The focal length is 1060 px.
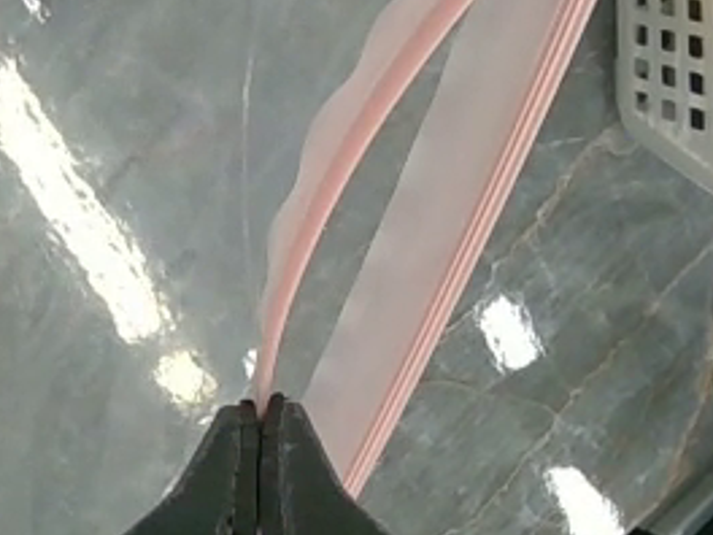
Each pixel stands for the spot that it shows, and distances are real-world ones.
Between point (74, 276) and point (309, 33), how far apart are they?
0.09m

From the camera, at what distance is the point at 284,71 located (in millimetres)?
288

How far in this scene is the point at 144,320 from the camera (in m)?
0.28

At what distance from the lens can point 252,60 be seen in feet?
0.92

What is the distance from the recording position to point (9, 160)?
0.823ft

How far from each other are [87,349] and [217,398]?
4.4 cm

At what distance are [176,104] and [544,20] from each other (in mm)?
149

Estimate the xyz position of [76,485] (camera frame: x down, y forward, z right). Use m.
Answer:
(0.059, 0.283, -0.076)

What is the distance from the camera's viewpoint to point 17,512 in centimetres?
27.4

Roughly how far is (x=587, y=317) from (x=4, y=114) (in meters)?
0.22

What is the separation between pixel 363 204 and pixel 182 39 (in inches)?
2.96

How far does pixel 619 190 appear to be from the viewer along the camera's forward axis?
0.37 meters

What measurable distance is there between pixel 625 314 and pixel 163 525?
0.31m

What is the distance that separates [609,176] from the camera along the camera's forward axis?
368 millimetres

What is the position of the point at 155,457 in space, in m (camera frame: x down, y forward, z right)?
(0.054, 0.295, -0.057)

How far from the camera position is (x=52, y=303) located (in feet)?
0.87

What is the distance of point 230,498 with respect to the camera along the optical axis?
10.8 centimetres

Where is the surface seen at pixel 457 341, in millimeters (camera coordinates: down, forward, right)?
(24, 349, 32)
